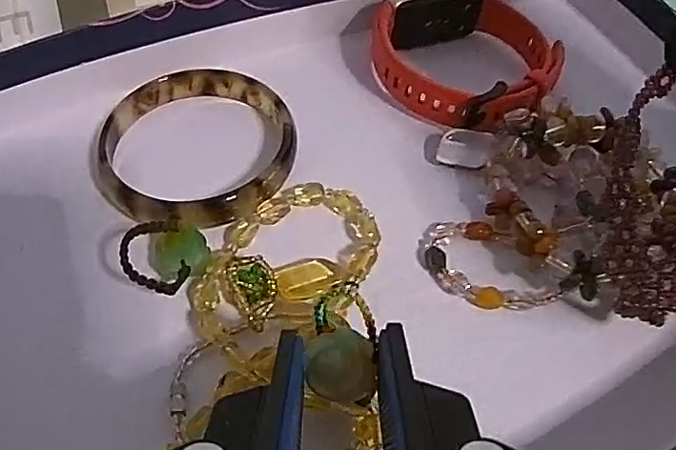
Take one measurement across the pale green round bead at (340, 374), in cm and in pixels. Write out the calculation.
Real span ≈ 1.7 cm
Endpoints: (340, 327), (340, 403)
Apparent span = 403 − 327 = 76 px
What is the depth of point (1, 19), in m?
0.221
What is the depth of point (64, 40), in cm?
17.1
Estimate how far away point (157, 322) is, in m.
0.142
